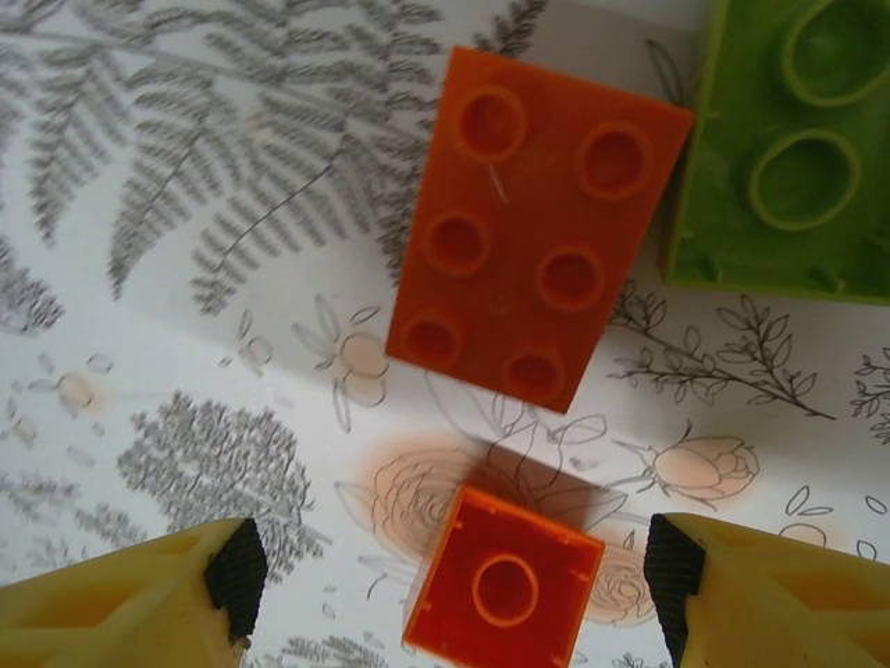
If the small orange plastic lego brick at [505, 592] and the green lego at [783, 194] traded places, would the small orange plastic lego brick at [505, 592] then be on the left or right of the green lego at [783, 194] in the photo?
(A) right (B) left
(A)
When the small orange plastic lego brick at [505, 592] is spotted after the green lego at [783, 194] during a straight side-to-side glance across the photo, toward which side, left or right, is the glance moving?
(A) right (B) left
(B)
